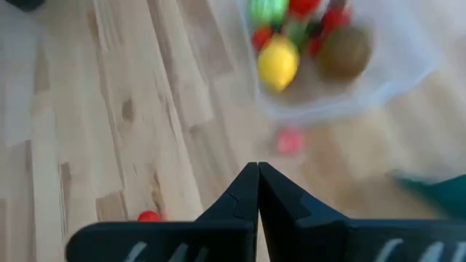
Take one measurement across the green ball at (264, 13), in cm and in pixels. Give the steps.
Actual size: about 4.3 cm
Edges: (250, 13), (286, 13)
Size in pixels = 286 - 250 = 36 px
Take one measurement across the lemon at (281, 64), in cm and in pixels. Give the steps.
Actual size: about 4.6 cm
Edges: (262, 49), (294, 75)
Size in pixels = sqrt((294 - 262)^2 + (75 - 49)^2) = 41 px
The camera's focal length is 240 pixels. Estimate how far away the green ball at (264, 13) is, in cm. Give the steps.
Depth = focal length * actual size / size in pixels = 240 * 4.3 / 36 = 28.7 cm
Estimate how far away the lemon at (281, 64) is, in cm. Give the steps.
Depth = focal length * actual size / size in pixels = 240 * 4.6 / 41 = 26.9 cm
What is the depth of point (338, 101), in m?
0.283
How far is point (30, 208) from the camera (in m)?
0.314
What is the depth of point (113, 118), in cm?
32.9
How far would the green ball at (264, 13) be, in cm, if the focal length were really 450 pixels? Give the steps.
Depth = focal length * actual size / size in pixels = 450 * 4.3 / 36 = 53.8 cm
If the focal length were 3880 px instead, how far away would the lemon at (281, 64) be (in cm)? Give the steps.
Depth = focal length * actual size / size in pixels = 3880 * 4.6 / 41 = 435.3 cm
